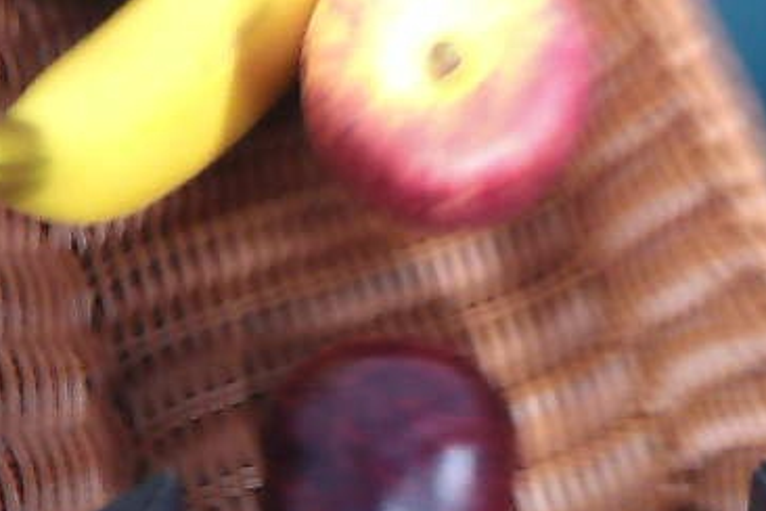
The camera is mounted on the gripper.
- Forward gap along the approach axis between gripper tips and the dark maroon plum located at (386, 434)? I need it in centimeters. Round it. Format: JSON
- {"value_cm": 6}
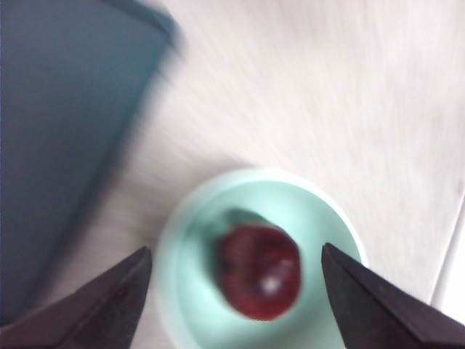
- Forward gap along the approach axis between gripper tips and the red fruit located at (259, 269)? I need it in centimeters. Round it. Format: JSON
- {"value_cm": 6}
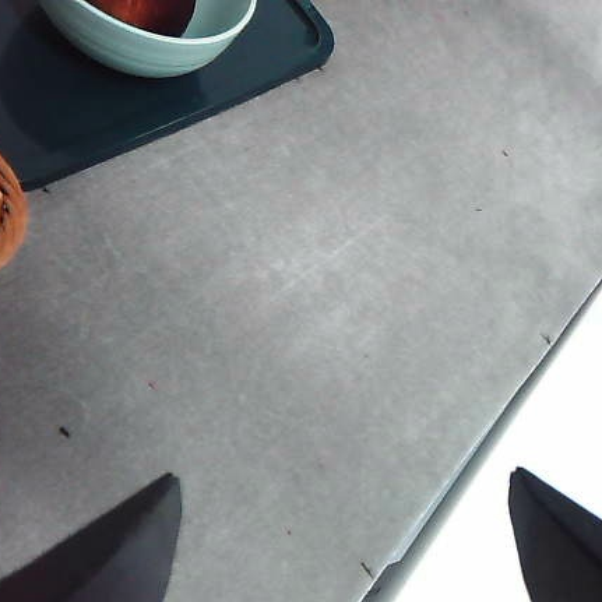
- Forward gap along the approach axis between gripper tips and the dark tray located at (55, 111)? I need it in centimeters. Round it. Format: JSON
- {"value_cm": 24}
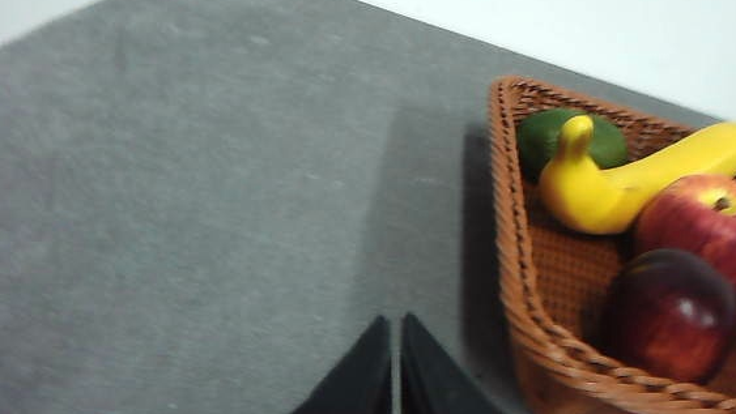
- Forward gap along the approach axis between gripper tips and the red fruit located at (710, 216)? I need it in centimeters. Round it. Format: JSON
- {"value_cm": 19}
